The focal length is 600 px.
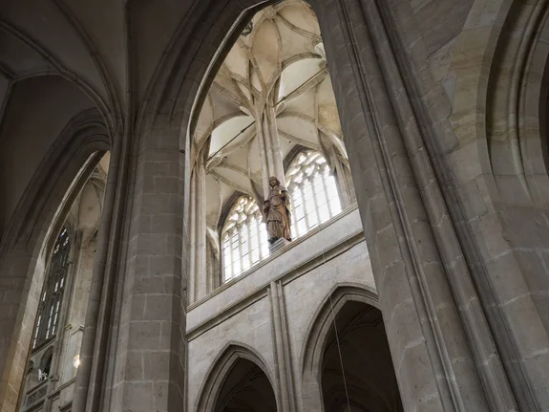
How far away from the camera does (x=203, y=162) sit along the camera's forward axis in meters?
16.0

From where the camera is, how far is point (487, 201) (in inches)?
141

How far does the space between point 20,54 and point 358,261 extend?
623cm

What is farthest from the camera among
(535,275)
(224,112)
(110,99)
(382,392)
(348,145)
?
(224,112)

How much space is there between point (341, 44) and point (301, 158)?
1113 centimetres

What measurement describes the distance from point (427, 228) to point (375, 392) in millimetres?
9233

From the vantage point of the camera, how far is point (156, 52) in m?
8.55

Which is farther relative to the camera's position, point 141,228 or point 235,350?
point 235,350

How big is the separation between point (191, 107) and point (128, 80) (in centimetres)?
102

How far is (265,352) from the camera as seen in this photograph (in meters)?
9.85

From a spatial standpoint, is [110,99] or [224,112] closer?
[110,99]

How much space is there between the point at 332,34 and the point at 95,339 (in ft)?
11.8

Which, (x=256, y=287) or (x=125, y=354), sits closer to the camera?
(x=125, y=354)

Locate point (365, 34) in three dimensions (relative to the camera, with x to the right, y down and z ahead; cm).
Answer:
(78, -147, 519)

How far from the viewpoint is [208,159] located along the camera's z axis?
16455 mm

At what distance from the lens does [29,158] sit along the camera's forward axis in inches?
413

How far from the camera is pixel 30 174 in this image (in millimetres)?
10472

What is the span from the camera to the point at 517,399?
286 centimetres

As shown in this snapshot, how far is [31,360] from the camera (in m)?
16.8

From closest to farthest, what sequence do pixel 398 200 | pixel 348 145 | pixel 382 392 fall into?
pixel 398 200, pixel 348 145, pixel 382 392

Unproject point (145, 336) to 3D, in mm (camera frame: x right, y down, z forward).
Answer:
(-1178, 1187, 5528)

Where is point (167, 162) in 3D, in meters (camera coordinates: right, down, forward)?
(-1.28, -0.53, 7.23)

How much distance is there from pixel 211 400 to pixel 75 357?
17.0 feet
